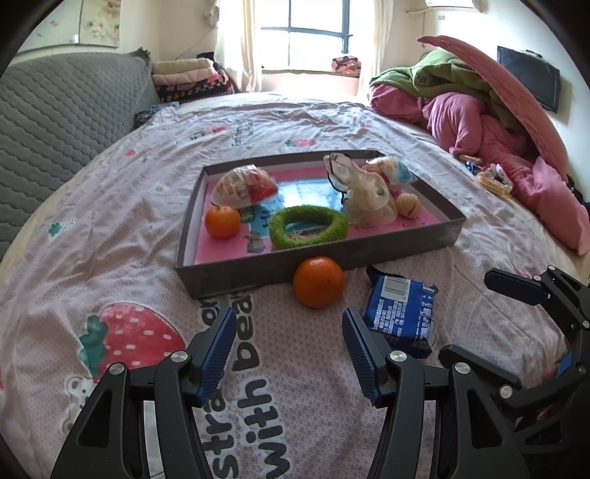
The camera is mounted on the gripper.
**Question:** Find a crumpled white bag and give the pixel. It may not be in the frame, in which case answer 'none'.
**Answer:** (364,192)

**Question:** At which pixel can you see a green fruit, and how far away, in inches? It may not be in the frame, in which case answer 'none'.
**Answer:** none

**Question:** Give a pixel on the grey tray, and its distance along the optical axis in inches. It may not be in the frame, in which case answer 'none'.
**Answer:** (258,269), 6.8 in

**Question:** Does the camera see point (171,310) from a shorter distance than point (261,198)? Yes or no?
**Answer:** Yes

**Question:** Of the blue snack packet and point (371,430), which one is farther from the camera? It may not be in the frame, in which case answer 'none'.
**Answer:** The blue snack packet

